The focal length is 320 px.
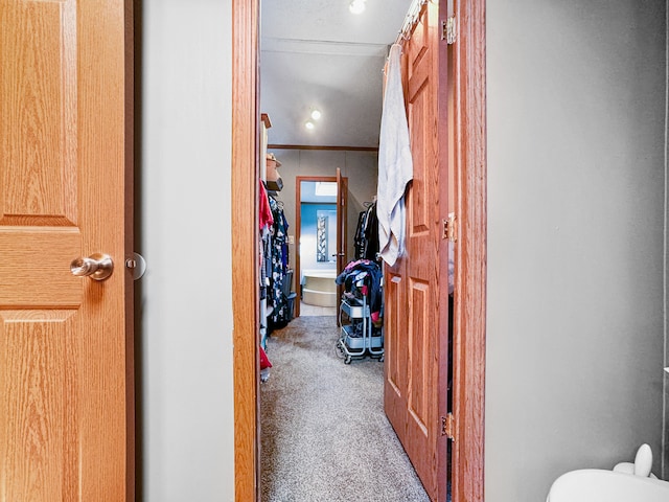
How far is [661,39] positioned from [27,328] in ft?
6.82

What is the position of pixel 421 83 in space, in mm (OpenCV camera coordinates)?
(382, -733, 1379)

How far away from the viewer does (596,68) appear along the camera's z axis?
1.05 m

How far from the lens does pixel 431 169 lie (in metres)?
1.29

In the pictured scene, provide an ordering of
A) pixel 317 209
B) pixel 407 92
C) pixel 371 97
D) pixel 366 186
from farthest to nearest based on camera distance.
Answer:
1. pixel 317 209
2. pixel 366 186
3. pixel 371 97
4. pixel 407 92

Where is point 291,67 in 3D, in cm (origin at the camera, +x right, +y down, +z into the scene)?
(-41, -173, 297)

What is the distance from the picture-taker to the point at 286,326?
14.0ft

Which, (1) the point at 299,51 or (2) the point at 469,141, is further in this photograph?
(1) the point at 299,51

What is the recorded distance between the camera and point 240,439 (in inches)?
37.2

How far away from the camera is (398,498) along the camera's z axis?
4.22 feet

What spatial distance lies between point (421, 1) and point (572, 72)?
0.76m

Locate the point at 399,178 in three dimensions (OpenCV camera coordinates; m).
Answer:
(0.32, -0.36, 1.55)

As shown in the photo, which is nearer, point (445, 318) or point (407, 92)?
point (445, 318)

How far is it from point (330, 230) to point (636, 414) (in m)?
6.69

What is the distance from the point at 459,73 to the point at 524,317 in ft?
2.73

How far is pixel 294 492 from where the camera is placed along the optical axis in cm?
132

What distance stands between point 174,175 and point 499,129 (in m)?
1.03

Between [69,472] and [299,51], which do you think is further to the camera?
[299,51]

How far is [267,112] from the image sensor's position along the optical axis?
383cm

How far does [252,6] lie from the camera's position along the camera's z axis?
3.12ft

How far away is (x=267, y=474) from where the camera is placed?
1.43 meters

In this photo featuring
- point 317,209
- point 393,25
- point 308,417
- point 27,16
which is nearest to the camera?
point 27,16

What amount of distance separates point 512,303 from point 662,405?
0.65 meters
